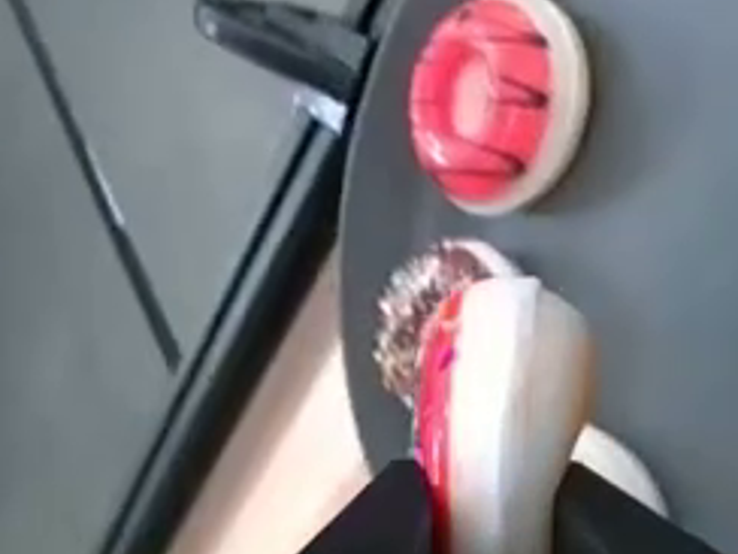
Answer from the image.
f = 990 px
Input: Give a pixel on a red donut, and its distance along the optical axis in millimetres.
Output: [500, 95], 213 millimeters
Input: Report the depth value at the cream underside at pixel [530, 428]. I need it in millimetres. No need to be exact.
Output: 98 millimeters
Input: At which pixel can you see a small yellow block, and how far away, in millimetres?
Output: There isn't a small yellow block in this view.
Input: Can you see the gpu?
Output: No
